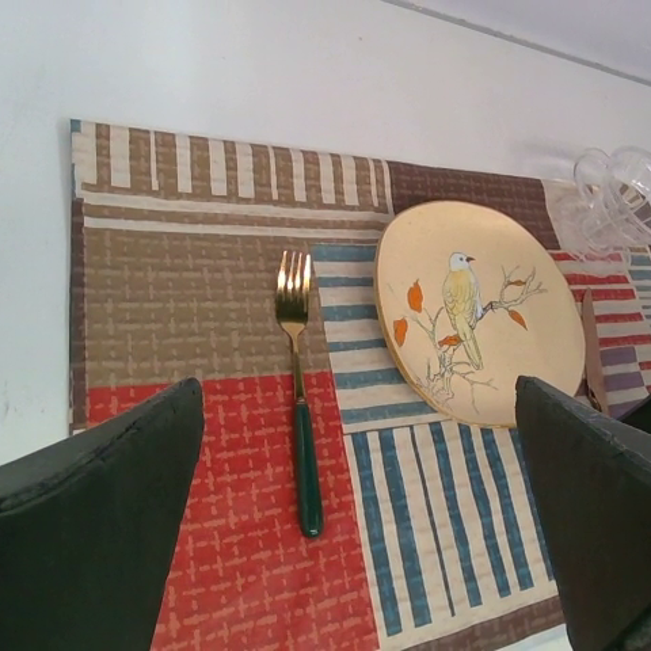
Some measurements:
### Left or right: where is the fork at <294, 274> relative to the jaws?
Left.

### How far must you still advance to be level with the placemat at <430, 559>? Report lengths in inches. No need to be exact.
1 in.

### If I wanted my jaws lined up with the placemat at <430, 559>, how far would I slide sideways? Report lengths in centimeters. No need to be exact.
Right by 5 cm.

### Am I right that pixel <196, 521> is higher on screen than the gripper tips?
No.

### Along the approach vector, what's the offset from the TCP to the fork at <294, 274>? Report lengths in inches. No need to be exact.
8 in.

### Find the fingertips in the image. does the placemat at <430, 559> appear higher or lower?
Lower.

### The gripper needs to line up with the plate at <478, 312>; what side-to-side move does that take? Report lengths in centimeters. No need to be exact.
Right by 10 cm.

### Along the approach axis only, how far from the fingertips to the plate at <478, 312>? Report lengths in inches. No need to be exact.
8 in.

